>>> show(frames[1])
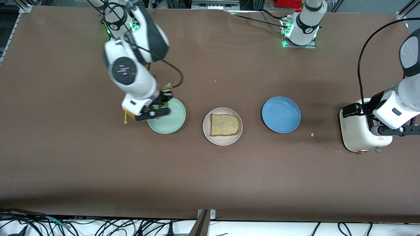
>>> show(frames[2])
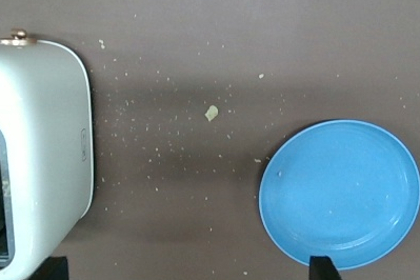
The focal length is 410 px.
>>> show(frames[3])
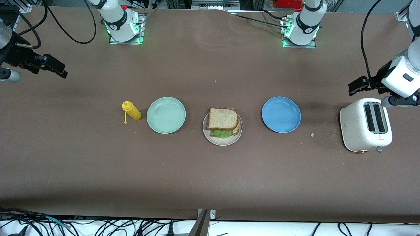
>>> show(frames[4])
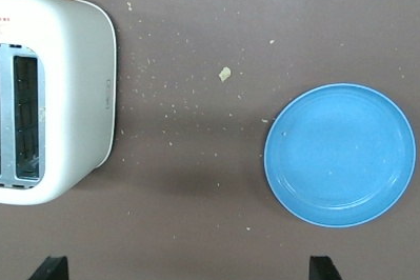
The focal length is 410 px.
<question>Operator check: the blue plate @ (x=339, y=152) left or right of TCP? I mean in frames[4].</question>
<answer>right</answer>
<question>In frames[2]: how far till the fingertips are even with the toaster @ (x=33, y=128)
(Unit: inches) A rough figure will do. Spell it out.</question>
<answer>eight inches</answer>
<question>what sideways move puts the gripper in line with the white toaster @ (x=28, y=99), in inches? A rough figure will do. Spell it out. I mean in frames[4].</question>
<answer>left eight inches</answer>
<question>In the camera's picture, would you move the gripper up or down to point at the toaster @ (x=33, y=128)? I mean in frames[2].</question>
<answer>up</answer>
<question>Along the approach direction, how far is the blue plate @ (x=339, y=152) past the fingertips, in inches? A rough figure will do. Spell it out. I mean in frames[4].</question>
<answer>fifteen inches</answer>
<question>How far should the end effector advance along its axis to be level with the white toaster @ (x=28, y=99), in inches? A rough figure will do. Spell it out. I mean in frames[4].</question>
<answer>eleven inches</answer>
